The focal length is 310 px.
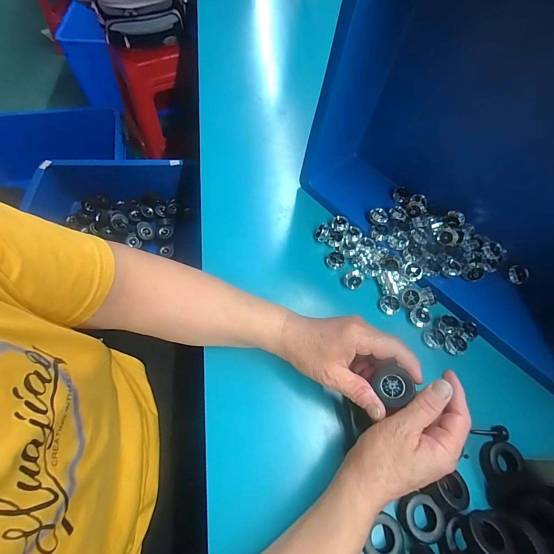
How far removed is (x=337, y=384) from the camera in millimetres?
287

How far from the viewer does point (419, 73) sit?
1.400ft

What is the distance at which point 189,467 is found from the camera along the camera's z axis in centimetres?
50.7

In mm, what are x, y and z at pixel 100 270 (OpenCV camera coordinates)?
(-166, -6, 288)

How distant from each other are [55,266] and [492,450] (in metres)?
0.46

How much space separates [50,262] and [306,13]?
1237 millimetres

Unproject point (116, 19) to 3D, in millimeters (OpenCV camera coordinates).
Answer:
(-535, -860, 1025)

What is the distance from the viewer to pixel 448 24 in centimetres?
36.4

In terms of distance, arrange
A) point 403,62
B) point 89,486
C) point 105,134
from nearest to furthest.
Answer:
point 89,486 < point 403,62 < point 105,134

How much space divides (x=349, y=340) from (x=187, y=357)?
366 mm

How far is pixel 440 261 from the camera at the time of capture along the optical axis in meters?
0.41

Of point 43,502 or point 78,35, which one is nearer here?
point 43,502

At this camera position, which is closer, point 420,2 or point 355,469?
point 355,469

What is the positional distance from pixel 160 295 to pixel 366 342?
0.681ft

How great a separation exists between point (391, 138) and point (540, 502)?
485mm

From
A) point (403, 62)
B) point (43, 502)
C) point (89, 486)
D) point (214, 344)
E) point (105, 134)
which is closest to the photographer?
point (43, 502)

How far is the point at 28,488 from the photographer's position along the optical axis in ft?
0.65

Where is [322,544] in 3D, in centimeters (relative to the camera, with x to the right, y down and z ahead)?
(3.5, 20.5, 23.6)

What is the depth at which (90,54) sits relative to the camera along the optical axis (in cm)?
159.4

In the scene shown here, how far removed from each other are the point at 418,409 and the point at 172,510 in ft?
1.40

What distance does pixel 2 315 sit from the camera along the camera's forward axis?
210 mm

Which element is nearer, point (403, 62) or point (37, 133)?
point (403, 62)

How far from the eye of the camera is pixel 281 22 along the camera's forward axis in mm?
1116
